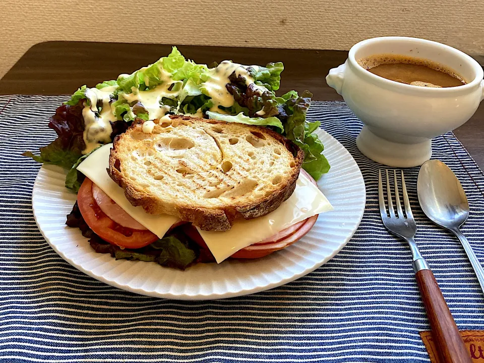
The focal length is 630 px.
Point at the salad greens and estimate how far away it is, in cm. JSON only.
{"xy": [179, 97], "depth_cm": 52.9}
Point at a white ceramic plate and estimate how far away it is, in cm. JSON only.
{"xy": [208, 273], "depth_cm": 41.6}
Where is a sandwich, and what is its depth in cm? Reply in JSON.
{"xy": [190, 163], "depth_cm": 46.6}
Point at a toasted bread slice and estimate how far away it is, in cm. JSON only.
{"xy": [205, 170], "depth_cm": 46.2}
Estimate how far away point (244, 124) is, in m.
0.50
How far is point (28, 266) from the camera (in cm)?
43.1
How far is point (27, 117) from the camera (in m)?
0.59
